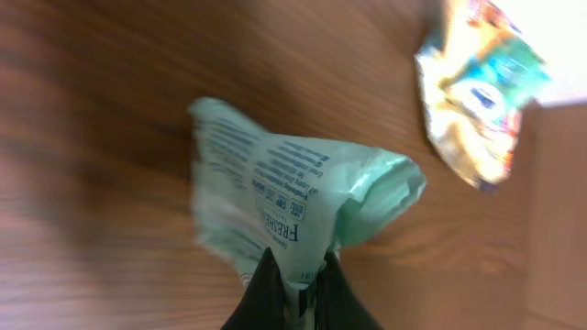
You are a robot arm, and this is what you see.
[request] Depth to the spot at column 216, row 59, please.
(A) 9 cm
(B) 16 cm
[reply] (B)
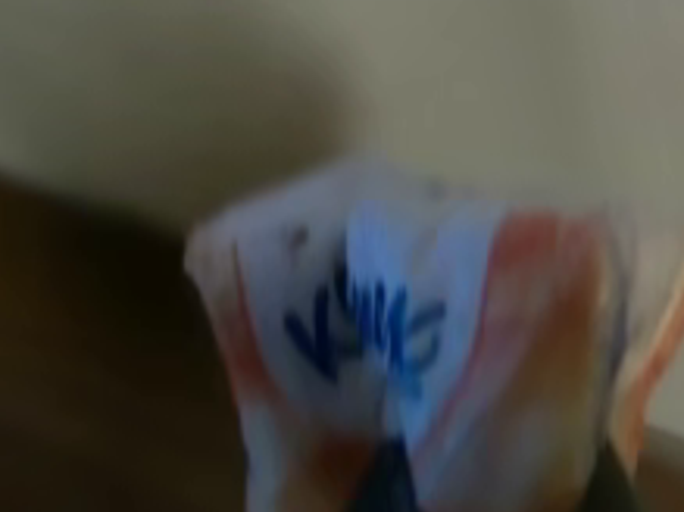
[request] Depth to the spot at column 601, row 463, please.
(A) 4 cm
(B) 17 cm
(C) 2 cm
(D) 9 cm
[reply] (D)
